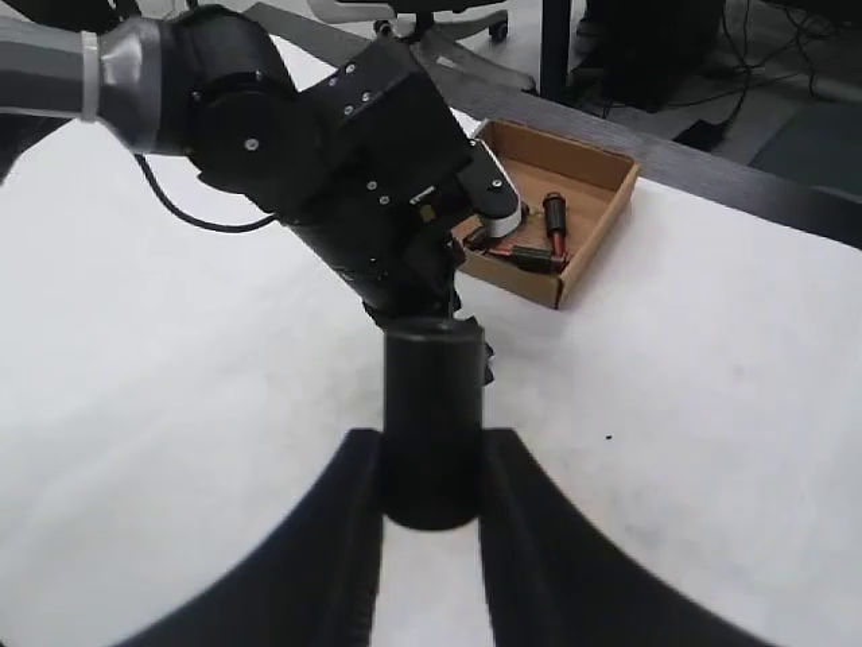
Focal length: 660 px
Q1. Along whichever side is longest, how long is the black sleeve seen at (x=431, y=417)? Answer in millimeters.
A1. 36 mm

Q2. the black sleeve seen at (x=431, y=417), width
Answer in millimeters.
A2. 17 mm

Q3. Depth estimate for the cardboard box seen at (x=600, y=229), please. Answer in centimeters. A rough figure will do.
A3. 54 cm

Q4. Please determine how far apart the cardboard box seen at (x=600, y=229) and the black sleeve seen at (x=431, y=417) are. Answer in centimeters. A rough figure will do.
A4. 46 cm

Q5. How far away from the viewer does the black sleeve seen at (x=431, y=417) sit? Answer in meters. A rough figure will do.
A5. 0.11 m

